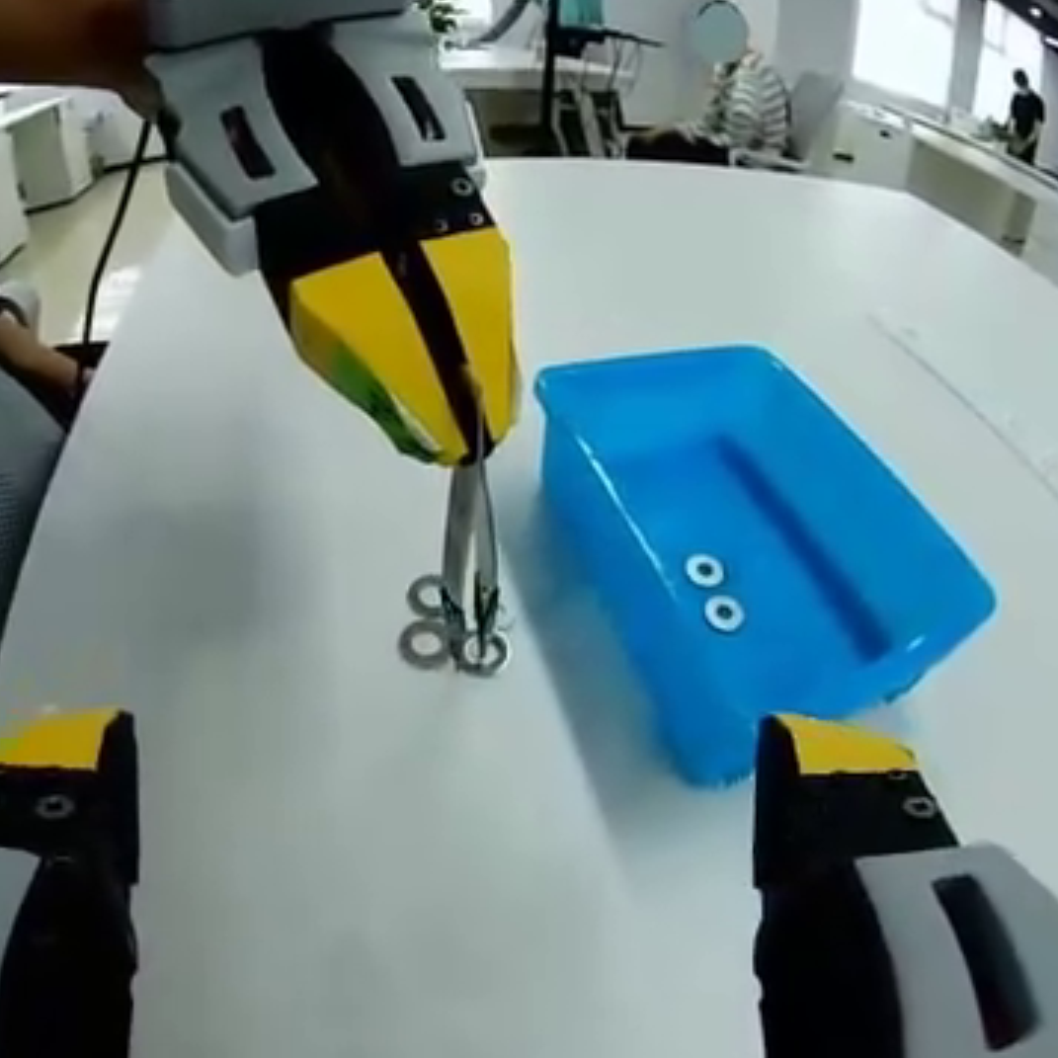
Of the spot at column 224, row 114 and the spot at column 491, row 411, the spot at column 491, row 411 is lower.
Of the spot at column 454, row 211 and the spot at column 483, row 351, the spot at column 483, row 351 is lower.
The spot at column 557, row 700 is 0 millimetres above the work surface.
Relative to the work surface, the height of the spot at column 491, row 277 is 130 millimetres.
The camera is 186 millimetres above the work surface.
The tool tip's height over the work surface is 60 millimetres.
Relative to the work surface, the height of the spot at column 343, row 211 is 144 millimetres.
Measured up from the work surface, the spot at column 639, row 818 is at 0 millimetres.
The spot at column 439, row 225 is 139 millimetres above the work surface.
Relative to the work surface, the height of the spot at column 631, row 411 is 28 millimetres.
